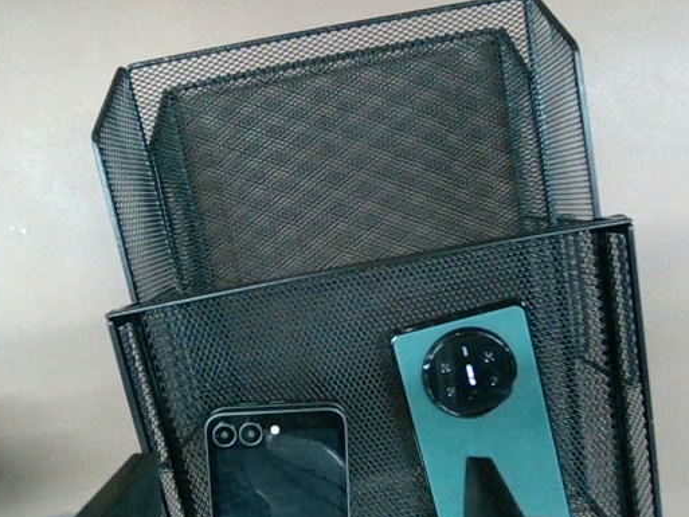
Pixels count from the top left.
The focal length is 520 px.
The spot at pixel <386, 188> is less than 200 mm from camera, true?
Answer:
no
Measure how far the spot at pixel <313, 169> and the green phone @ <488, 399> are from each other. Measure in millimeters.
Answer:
207 mm
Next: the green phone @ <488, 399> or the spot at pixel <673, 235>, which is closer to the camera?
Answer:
the green phone @ <488, 399>
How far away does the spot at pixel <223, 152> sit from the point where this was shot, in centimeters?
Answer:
38.0 cm
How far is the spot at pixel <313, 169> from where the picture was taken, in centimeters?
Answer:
38.2 cm
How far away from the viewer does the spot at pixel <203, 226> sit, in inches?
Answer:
15.2 in
